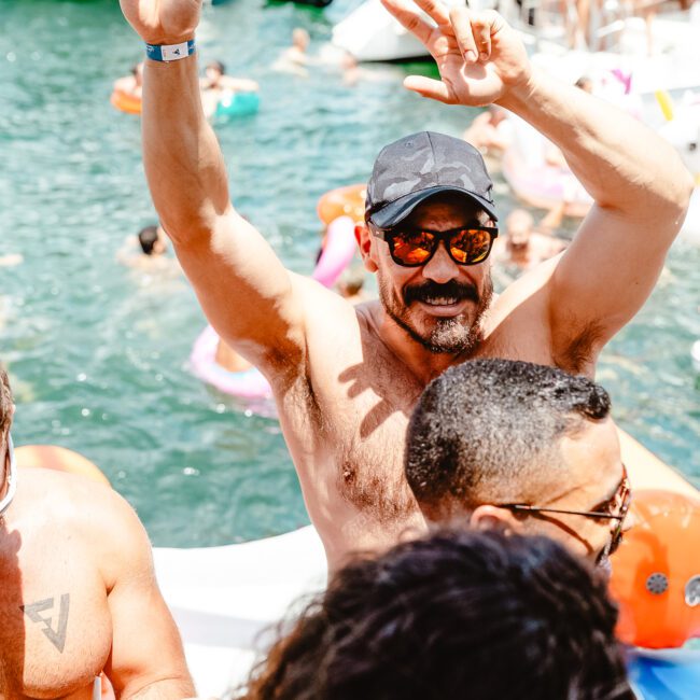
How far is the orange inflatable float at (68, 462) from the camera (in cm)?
290.0
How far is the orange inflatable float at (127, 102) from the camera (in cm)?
1114.1
